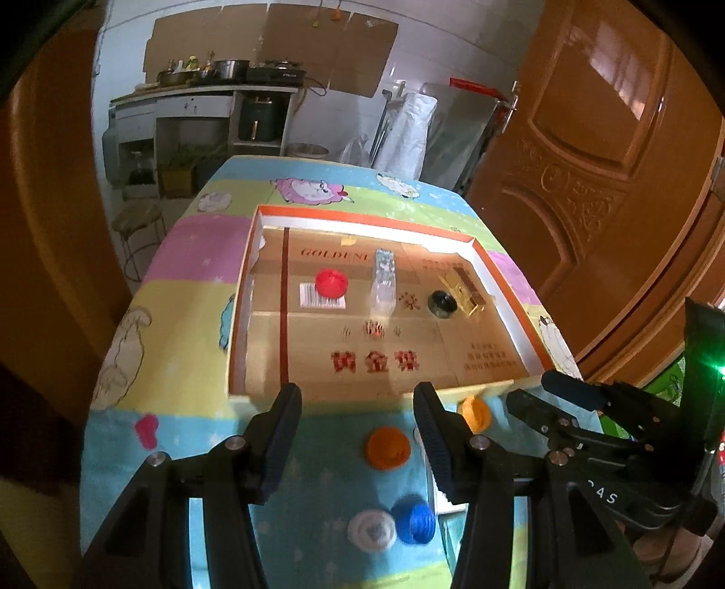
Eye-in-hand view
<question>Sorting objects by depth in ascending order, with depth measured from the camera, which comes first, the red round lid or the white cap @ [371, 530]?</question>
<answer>The white cap</answer>
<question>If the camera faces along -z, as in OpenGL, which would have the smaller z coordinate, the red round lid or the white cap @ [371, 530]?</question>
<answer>The red round lid</answer>
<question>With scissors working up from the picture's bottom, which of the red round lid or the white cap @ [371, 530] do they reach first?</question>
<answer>The white cap</answer>
